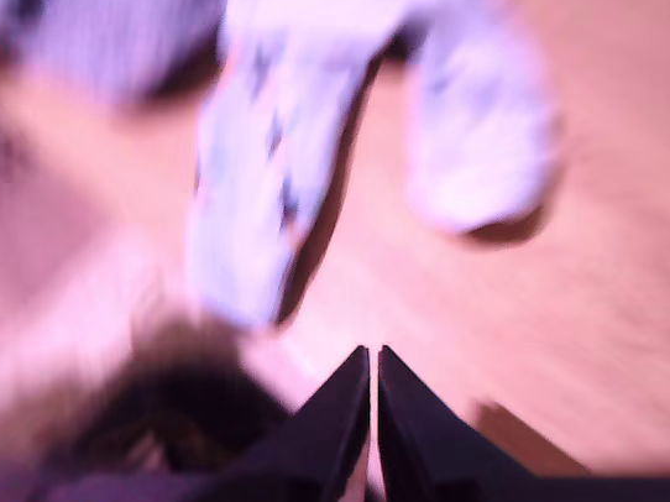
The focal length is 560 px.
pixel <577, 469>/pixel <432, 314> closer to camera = Pixel <577, 469>
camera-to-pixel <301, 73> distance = 28.2 cm
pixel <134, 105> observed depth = 30.3 cm
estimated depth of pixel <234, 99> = 29.0 cm
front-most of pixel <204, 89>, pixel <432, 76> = Pixel <432, 76>
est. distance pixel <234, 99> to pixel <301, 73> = 3.7 cm
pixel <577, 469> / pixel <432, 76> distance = 17.2 cm
